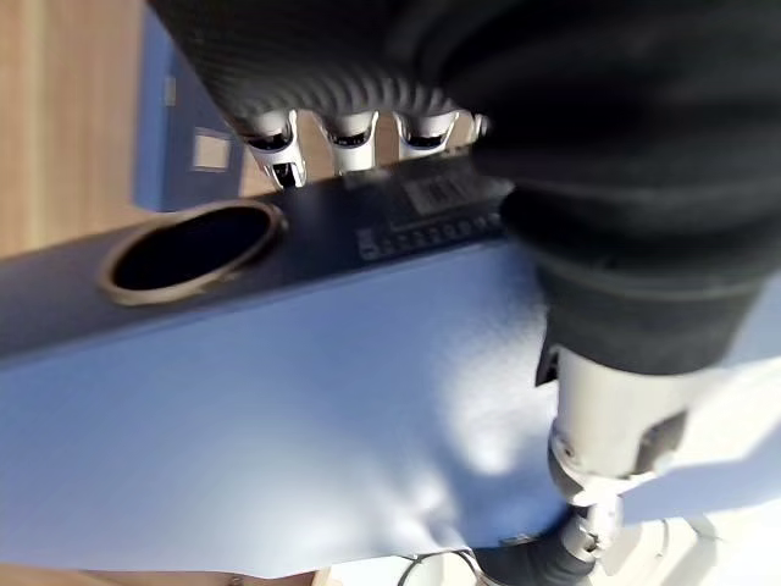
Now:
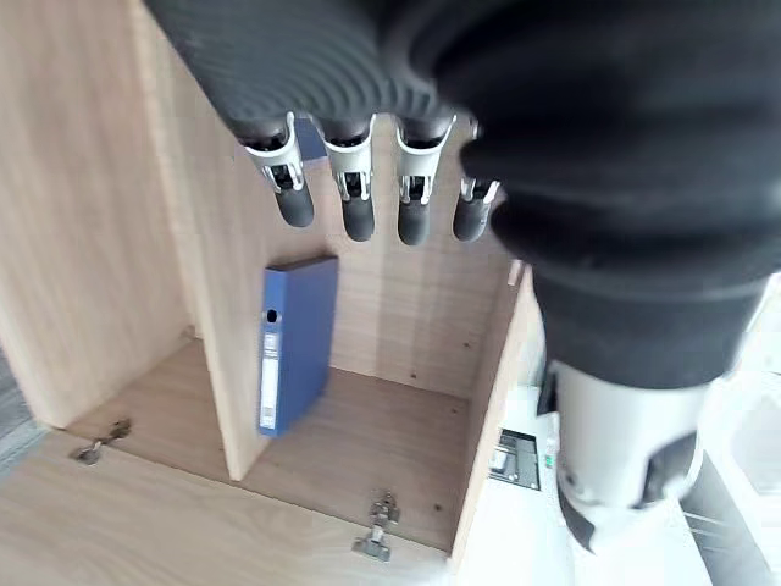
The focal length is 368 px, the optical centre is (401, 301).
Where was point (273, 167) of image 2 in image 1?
on the gripper
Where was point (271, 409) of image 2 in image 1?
hidden
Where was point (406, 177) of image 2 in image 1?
moved
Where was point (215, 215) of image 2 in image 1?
hidden
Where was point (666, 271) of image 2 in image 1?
on the gripper
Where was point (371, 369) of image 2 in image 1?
hidden
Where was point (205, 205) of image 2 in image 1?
hidden
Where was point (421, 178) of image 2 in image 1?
moved
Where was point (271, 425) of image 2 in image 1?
hidden
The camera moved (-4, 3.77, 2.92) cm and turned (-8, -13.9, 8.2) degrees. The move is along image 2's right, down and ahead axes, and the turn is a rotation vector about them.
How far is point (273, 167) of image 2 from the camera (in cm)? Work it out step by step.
Same point in image 1: it moves with the camera, so can't triangulate
Depth ≈ 13.5 cm
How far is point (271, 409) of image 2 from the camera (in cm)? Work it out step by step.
Same point in image 1: hidden, so can't triangulate
Depth ≈ 63.1 cm
